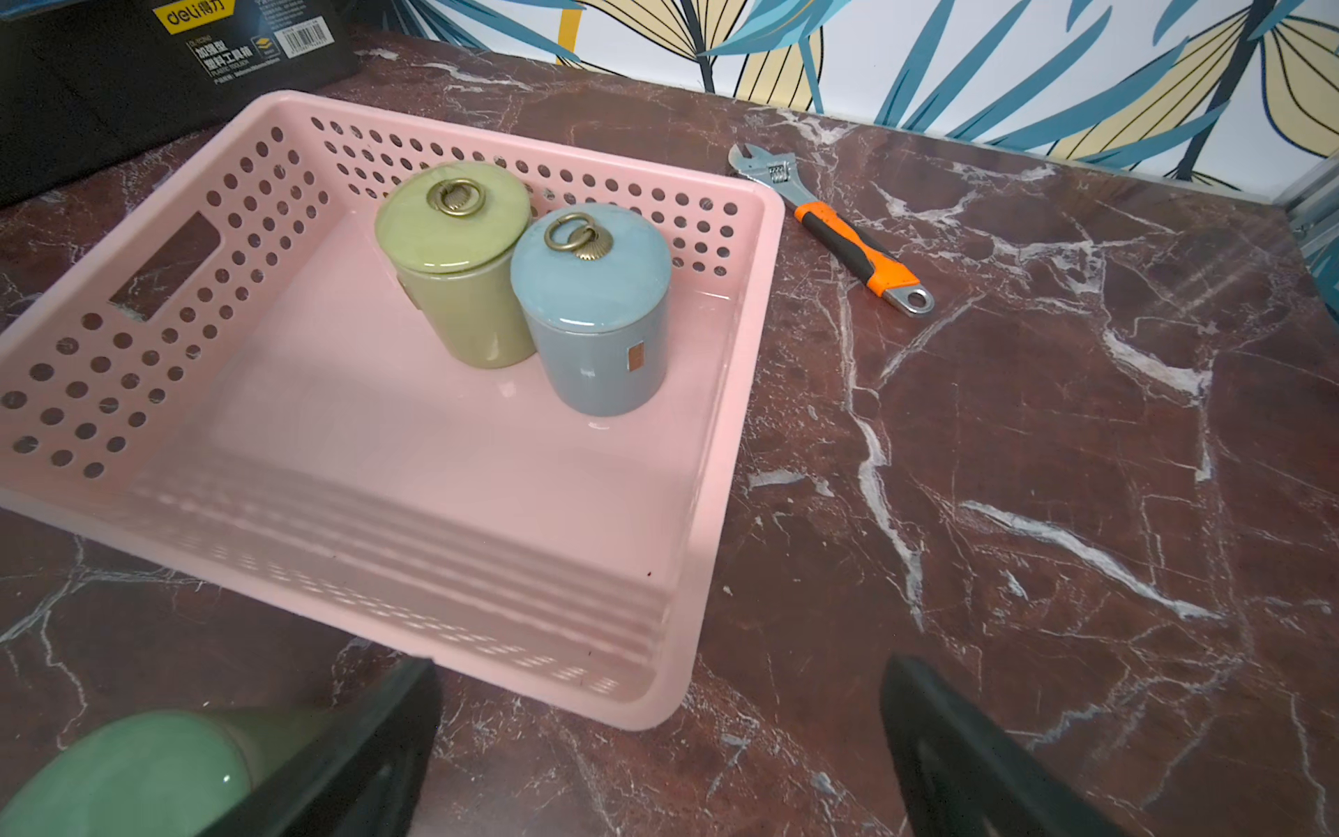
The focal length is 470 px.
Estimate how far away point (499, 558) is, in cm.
25.4
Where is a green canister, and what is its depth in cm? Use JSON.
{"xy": [453, 219], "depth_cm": 23.5}
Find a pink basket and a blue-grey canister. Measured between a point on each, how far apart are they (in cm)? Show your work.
Pink basket: at (262, 434), depth ≈ 28.6 cm
Blue-grey canister: at (593, 257), depth ≈ 22.3 cm
Gap in the image plane ≈ 22.5 cm
Depth gap = 28.6 - 22.3 = 6.3 cm
Distance = sqrt(gap in the image plane^2 + depth gap^2) = sqrt(22.5^2 + 6.3^2) = 23.4 cm
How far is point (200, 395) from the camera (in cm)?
29.5
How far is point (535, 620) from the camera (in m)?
0.241
